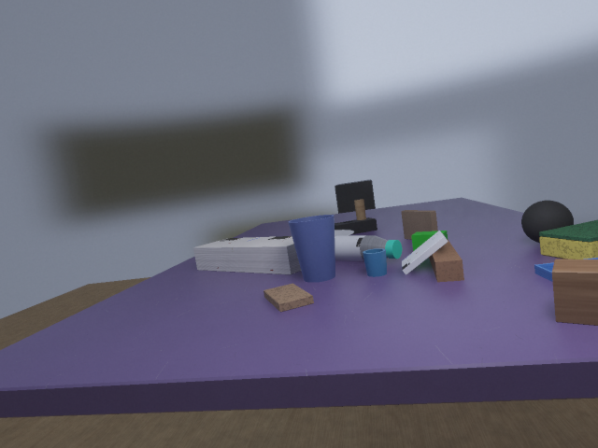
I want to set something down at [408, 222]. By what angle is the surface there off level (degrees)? 90
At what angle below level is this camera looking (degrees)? 6
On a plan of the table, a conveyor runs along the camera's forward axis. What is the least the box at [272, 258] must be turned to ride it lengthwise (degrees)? 50
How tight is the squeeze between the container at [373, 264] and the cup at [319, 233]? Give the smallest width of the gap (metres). 0.04
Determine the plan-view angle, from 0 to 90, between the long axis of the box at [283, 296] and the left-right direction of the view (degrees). 70
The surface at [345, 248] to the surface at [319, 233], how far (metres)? 0.11
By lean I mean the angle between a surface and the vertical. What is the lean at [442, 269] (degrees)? 0
